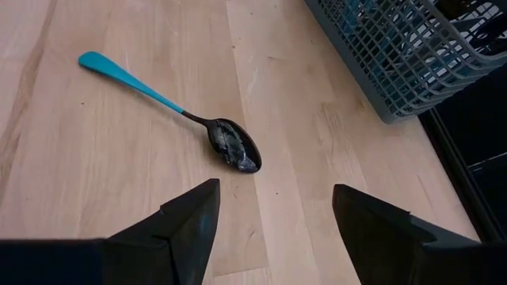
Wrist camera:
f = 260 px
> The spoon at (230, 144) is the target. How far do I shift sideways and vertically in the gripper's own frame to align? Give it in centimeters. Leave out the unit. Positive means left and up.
[+3.3, -2.9]
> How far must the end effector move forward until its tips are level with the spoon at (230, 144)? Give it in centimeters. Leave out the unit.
12.8
